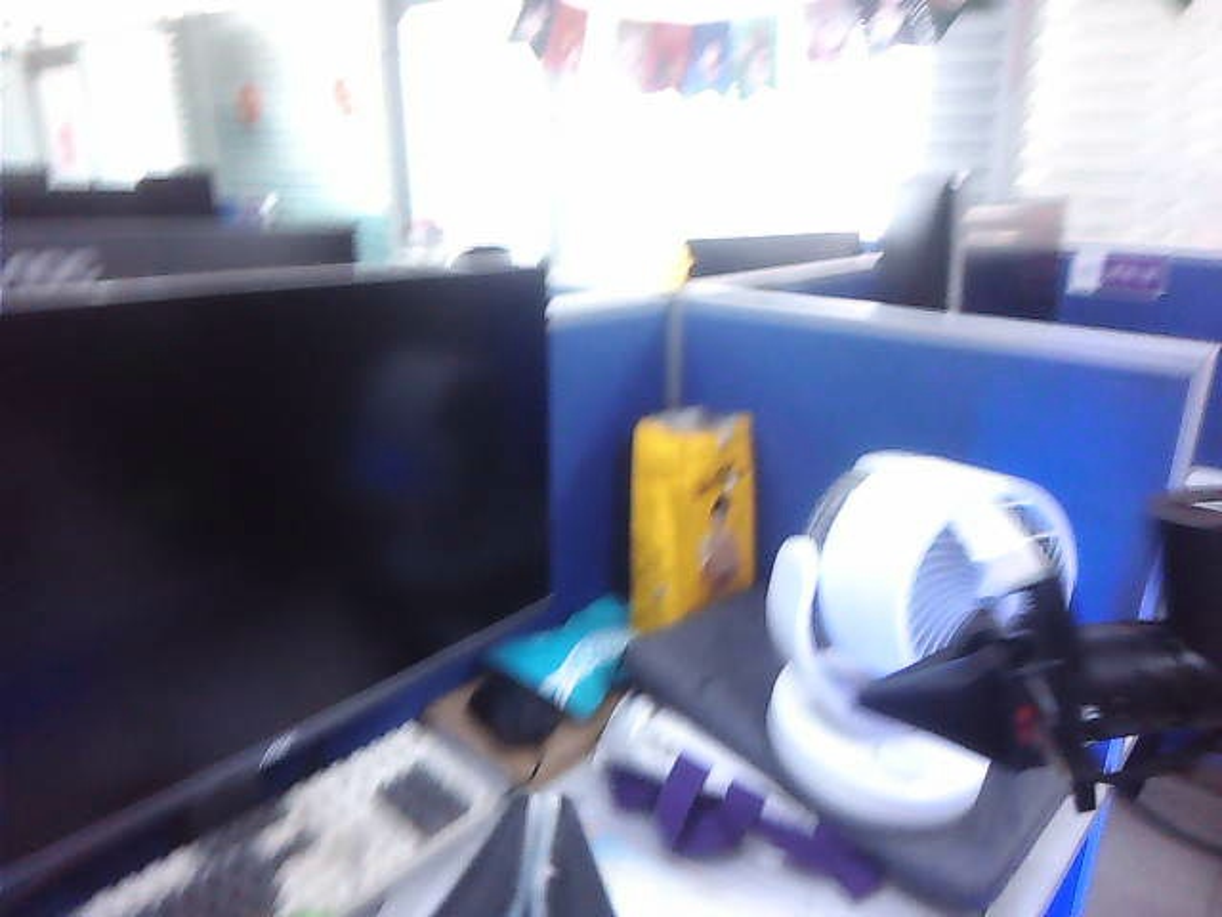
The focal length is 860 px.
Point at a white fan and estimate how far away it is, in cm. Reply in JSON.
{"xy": [919, 545], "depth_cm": 68.0}
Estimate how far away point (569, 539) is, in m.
1.078
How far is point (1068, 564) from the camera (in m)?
0.742
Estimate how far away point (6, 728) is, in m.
0.515
